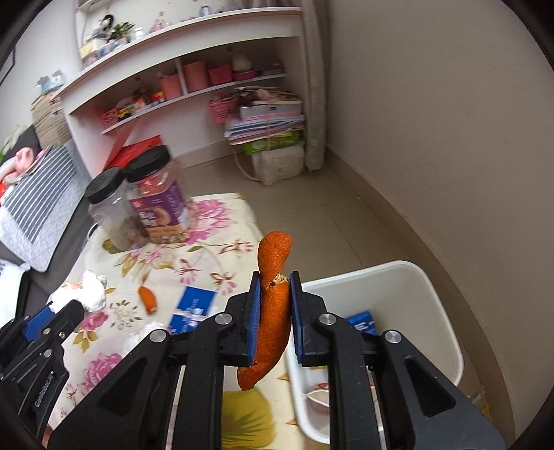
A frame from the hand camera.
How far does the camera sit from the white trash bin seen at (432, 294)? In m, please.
0.235 meters
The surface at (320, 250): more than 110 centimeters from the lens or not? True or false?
false
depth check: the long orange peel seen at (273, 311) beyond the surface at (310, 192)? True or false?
false
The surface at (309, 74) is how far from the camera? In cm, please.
64.2 centimeters
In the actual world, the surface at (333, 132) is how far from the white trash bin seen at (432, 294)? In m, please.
0.819 meters
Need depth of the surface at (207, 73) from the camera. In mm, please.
781 millimeters
